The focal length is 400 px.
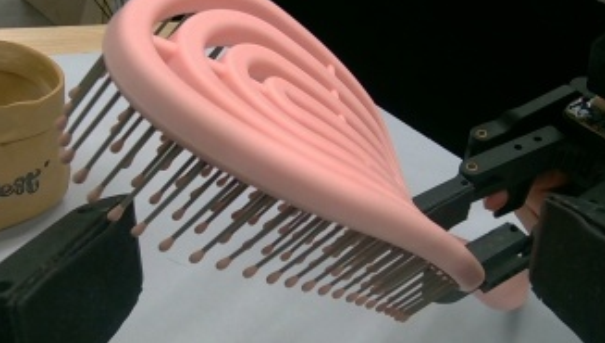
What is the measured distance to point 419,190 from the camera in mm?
389

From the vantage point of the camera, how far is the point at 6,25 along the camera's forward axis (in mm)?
1522

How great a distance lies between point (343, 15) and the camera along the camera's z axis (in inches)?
45.31

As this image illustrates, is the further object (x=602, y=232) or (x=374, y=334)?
(x=374, y=334)

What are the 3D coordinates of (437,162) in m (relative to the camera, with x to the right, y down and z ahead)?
(0.150, -0.010, 0.450)

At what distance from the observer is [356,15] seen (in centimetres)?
112.8

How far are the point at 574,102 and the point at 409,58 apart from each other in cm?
95.6

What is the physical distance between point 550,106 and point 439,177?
24.2cm

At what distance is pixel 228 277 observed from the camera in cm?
23.8

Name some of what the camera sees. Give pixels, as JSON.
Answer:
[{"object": "bristles", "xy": [271, 240]}]

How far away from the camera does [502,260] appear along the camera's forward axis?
0.148 meters

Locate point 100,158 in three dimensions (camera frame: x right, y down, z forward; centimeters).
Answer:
(-14.1, -0.9, 27.7)

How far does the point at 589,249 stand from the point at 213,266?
0.202m

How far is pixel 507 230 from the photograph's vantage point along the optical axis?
0.151 meters

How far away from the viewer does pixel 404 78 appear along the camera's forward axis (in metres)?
1.112

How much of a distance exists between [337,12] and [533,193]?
106.2cm

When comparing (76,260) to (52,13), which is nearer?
(76,260)

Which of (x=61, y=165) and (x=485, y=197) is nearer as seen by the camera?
(x=485, y=197)
